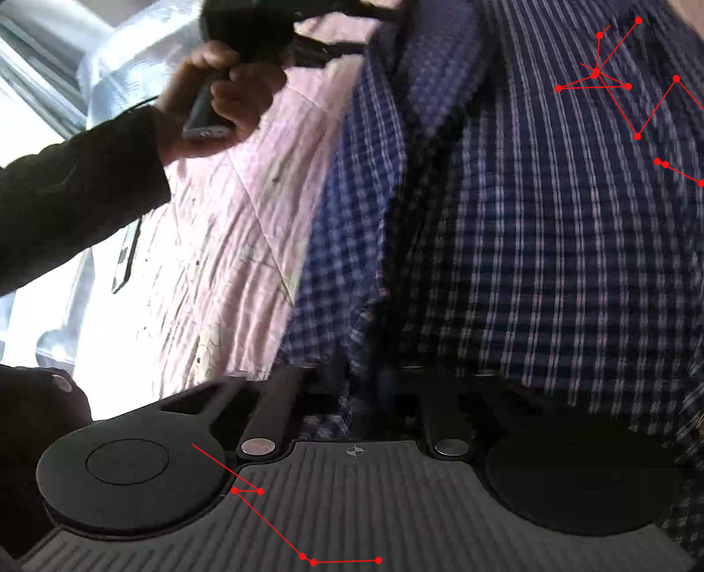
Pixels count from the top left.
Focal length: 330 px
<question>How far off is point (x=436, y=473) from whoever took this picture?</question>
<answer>5.4 cm</answer>
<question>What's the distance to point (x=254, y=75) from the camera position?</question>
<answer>21.5 cm</answer>
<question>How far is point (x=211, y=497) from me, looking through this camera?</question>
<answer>4.6 cm</answer>
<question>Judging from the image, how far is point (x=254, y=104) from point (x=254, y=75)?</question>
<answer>2.7 cm</answer>
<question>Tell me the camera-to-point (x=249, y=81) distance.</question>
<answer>21.5 cm</answer>
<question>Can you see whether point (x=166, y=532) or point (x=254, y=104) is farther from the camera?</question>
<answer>Point (x=254, y=104)</answer>
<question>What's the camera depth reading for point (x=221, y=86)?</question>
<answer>20.6 cm</answer>
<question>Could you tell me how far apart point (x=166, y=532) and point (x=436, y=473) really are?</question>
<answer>4.9 cm</answer>
